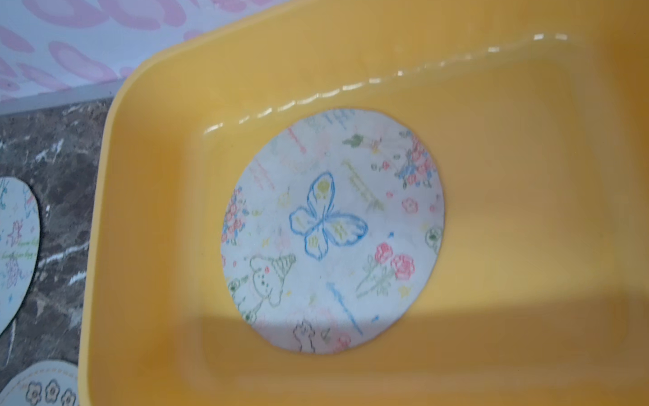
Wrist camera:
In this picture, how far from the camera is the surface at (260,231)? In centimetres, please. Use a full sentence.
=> The distance from the camera to the surface at (260,231) is 23.6cm.
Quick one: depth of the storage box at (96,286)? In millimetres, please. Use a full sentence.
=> From the lens, the storage box at (96,286) is about 204mm away.
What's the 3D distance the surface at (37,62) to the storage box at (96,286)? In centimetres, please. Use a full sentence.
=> The vector from the surface at (37,62) to the storage box at (96,286) has a length of 32.6cm.
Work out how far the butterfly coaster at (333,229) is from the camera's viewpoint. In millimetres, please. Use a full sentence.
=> The butterfly coaster at (333,229) has a depth from the camera of 213mm.
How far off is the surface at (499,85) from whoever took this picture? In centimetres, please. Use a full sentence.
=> The camera sees the surface at (499,85) at a depth of 20.9cm.
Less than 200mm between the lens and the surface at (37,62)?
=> no
